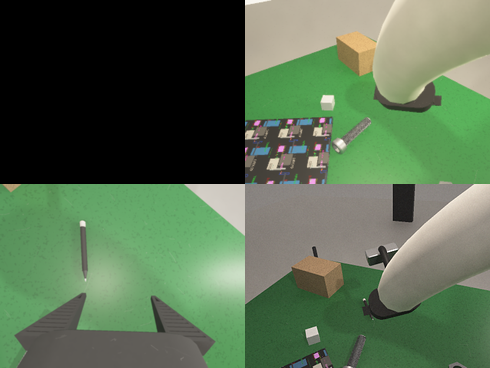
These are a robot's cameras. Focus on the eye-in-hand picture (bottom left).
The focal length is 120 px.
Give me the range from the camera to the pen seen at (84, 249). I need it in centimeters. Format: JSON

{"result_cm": 16.9}

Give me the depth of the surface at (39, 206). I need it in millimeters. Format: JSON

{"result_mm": 174}

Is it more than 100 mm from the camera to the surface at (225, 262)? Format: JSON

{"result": true}

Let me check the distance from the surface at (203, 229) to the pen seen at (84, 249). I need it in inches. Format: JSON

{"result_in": 7.8}

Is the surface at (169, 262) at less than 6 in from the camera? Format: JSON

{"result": false}

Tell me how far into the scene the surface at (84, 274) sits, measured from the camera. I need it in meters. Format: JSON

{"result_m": 0.167}

